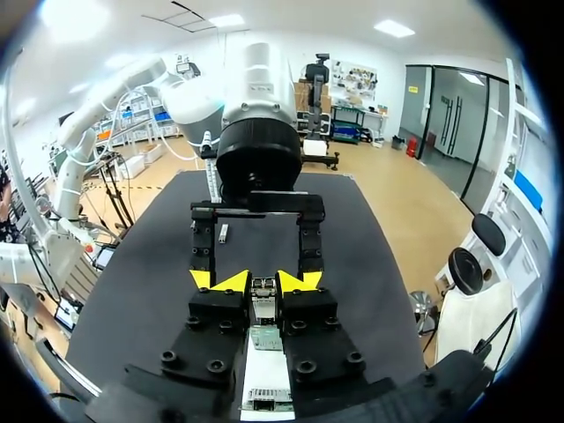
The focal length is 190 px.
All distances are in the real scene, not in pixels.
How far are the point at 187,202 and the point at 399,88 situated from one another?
5.07 meters

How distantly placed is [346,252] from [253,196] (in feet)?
0.96

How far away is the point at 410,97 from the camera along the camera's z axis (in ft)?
9.64

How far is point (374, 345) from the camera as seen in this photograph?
7.91 inches

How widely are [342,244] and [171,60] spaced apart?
4.65 meters

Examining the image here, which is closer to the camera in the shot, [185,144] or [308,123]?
[308,123]

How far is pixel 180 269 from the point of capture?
13.07 inches

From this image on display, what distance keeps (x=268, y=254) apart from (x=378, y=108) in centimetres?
462.0

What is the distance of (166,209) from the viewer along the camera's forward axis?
0.49m

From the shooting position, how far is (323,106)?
3000 mm

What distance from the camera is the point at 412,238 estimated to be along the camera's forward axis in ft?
4.49

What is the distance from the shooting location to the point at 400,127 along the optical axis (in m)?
3.62

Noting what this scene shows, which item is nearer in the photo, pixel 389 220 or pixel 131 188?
pixel 389 220

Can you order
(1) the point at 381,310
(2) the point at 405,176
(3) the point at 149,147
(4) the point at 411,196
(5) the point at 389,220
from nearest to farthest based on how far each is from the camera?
(1) the point at 381,310 < (5) the point at 389,220 < (4) the point at 411,196 < (2) the point at 405,176 < (3) the point at 149,147

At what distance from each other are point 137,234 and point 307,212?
45.4cm

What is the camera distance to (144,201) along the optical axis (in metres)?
1.85

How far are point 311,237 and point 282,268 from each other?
0.627 ft

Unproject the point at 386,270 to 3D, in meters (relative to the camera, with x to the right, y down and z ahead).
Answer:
(0.246, 0.137, 0.321)

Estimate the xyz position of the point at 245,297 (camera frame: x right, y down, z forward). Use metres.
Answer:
(-0.014, 0.052, 0.095)

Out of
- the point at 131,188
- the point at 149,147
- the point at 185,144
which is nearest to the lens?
the point at 131,188

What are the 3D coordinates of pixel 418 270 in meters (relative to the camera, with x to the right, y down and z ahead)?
(1.199, 0.531, 1.084)

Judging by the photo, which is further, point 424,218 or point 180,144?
point 180,144

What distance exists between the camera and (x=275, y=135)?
4.85 inches
